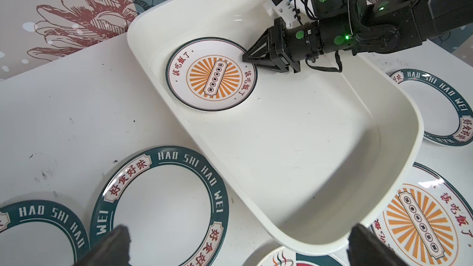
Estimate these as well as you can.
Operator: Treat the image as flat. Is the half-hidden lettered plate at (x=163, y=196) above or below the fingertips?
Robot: Above
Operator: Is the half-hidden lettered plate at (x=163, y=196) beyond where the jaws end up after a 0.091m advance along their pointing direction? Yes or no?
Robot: Yes
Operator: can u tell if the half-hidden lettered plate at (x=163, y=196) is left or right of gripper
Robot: Left
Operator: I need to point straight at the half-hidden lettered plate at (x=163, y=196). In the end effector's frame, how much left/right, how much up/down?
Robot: Left by 0.107m and down by 0.172m
